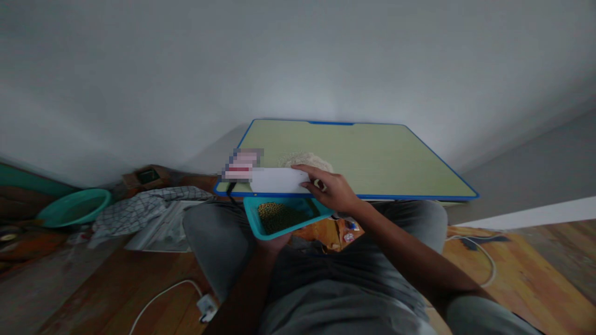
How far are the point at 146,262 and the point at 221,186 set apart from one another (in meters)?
0.870

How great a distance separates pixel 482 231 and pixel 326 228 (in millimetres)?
950

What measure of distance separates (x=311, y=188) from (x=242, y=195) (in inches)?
6.27

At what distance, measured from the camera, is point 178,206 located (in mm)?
851

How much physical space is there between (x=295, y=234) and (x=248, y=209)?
0.701 m

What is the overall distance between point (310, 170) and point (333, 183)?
49 millimetres

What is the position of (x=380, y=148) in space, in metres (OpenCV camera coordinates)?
(0.331, -0.116, 0.633)

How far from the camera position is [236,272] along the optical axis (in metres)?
0.343

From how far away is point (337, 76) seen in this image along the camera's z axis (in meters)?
0.533

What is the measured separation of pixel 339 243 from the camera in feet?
2.771

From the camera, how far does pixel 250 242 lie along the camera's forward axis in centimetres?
38.4

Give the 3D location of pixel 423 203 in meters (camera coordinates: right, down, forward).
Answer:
(0.379, 0.150, 0.466)

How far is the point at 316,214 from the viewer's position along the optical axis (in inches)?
16.32

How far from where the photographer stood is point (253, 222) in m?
0.307

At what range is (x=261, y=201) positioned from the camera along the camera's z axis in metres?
0.437

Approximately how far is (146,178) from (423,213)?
1.477m

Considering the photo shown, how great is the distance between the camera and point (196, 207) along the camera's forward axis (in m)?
0.461

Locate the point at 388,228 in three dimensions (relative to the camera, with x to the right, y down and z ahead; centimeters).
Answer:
(15.0, 14.2, 26.1)
